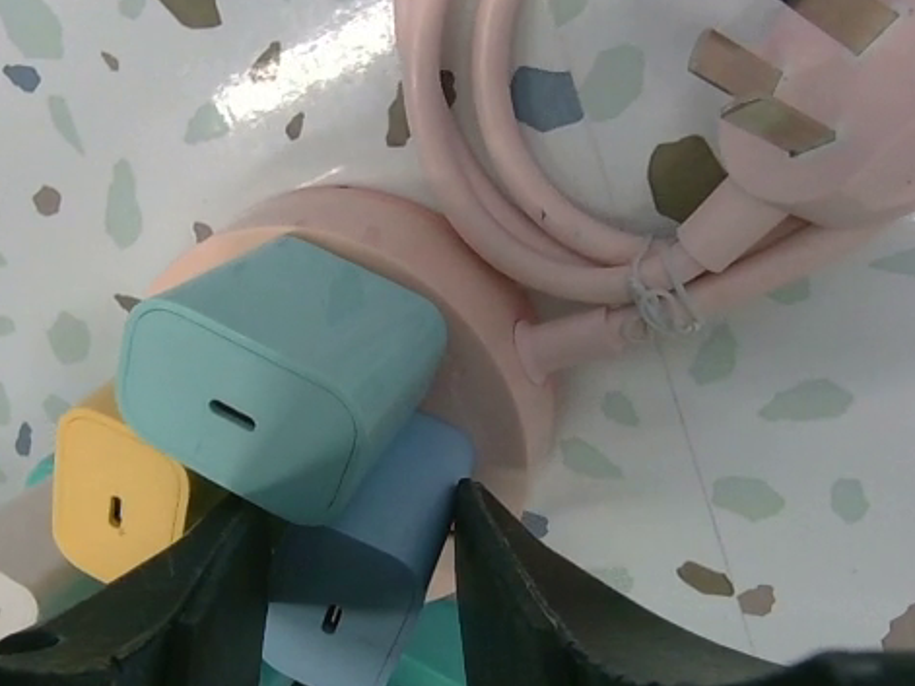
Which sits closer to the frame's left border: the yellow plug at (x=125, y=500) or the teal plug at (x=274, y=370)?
the yellow plug
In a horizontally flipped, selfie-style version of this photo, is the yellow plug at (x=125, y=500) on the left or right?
right
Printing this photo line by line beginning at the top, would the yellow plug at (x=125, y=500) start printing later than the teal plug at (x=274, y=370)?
yes
